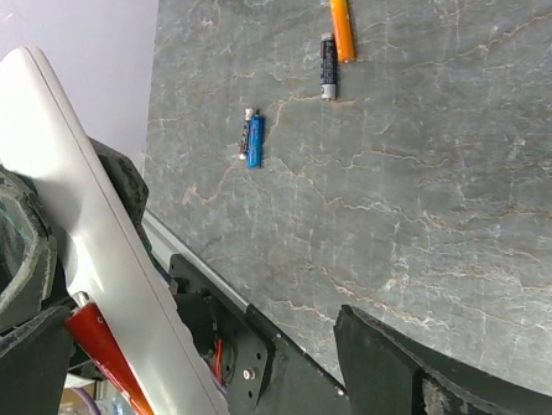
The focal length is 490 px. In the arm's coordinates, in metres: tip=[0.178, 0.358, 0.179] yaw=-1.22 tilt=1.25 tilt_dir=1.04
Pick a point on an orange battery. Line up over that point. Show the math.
Orange battery: pixel (339, 9)
Spot straight below the gripper: (202, 317)
Gap right in the picture ≈ -0.104 m (as if seen from straight overhead; perspective puts the point's pixel right of the landing spot)
Gap up in the picture ≈ 0.166 m
Picture right, in the arm's axes = (cos(yaw), sin(yaw)) = (cos(-1.22), sin(-1.22)) = (0.344, -0.939)
Picture up, in the arm's axes = (-sin(yaw), cos(yaw)) = (0.939, 0.344)
Move = gap right × picture right + gap up × picture up = -0.104 × (0.344, -0.939) + 0.166 × (0.939, 0.344) = (0.120, 0.155) m
Target = tip + move = (0.178, 0.358) + (0.120, 0.155) = (0.298, 0.513) m
Distance to move = √(0.120² + 0.155²) = 0.196 m
Lined up already (within 0.02 m)? 0.196 ≥ 0.02, so no
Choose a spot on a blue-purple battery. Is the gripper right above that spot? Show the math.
Blue-purple battery: pixel (256, 122)
Spot straight below the gripper: (202, 317)
Gap right in the picture ≈ -0.203 m (as if seen from straight overhead; perspective puts the point's pixel right of the landing spot)
Gap up in the picture ≈ 0.116 m
Picture right, in the arm's axes = (cos(yaw), sin(yaw)) = (cos(-1.22), sin(-1.22)) = (0.344, -0.939)
Picture up, in the arm's axes = (-sin(yaw), cos(yaw)) = (0.939, 0.344)
Move = gap right × picture right + gap up × picture up = -0.203 × (0.344, -0.939) + 0.116 × (0.939, 0.344) = (0.039, 0.231) m
Target = tip + move = (0.178, 0.358) + (0.039, 0.231) = (0.217, 0.589) m
Distance to move = √(0.039² + 0.231²) = 0.234 m
Lined up (within 0.02 m)? 0.234 ≥ 0.02, so no
